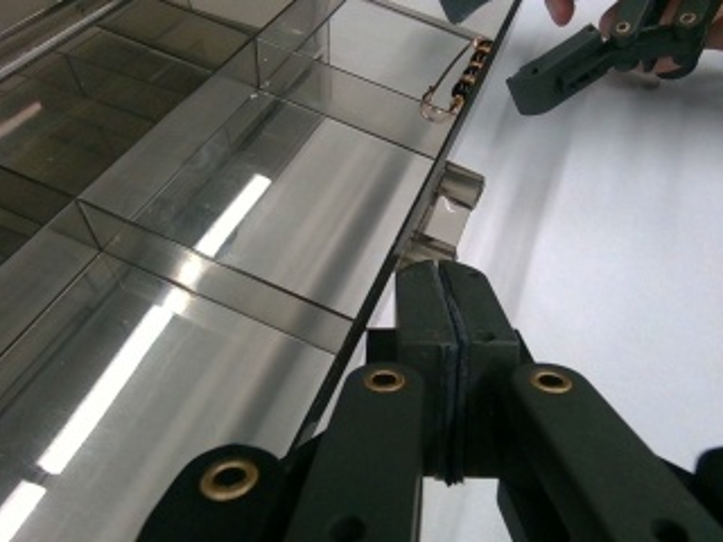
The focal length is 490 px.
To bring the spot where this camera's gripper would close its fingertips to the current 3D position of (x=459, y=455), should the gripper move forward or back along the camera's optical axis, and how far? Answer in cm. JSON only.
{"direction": "back", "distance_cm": 3.2}

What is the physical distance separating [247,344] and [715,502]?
6.08 inches

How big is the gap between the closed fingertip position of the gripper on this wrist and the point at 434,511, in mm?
80

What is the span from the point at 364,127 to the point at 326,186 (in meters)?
0.047

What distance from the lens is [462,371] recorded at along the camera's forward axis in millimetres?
79

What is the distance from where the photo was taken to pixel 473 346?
77 mm

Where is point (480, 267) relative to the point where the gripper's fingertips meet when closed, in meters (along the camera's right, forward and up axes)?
(0.034, 0.096, 0.009)

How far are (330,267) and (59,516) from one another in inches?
4.71

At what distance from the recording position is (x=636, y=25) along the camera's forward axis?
18.5 centimetres

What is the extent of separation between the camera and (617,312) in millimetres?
199

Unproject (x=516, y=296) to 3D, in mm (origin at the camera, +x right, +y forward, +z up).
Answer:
(65, 201, -11)

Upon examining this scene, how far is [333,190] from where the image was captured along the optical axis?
0.752ft

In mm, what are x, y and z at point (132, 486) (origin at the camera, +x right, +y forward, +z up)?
(-70, 154, -66)

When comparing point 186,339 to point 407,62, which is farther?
point 407,62

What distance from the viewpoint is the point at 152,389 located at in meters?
0.172

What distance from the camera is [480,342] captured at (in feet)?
0.254

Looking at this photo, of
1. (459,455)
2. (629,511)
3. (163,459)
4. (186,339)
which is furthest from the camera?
(186,339)

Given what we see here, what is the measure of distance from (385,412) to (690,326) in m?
0.188

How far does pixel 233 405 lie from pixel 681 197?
234 mm

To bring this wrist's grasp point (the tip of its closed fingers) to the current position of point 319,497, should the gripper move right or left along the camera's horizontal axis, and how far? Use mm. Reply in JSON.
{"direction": "left", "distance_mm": 21}

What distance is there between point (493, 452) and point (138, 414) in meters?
0.130

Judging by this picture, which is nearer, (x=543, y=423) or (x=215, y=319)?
(x=543, y=423)

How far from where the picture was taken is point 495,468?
0.262ft

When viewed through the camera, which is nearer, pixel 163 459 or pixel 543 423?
pixel 543 423

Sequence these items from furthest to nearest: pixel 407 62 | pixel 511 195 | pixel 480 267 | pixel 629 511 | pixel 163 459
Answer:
pixel 407 62
pixel 511 195
pixel 480 267
pixel 163 459
pixel 629 511

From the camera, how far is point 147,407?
0.552 ft

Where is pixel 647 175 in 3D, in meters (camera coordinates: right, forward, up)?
(0.151, 0.248, 0.051)
